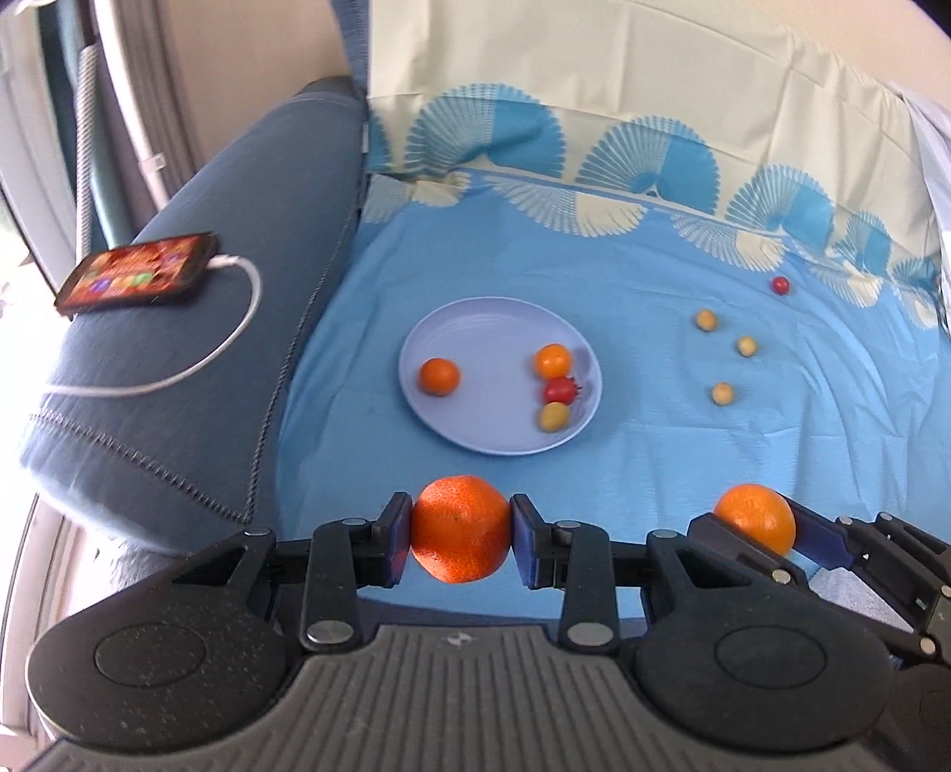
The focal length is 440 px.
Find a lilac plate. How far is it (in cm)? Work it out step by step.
Pixel: (452, 321)
Endpoints: (398, 376), (601, 376)
Apparent size = 601 - 398 = 203 px
True size ≈ 19.5 cm
Depth = focal length * true size / apparent size = 440 * 19.5 / 203 = 42.3 cm
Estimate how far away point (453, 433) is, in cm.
39.0
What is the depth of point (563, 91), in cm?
54.1
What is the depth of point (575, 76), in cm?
52.3
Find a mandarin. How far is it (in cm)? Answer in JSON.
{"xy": [461, 529], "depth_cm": 13.0}
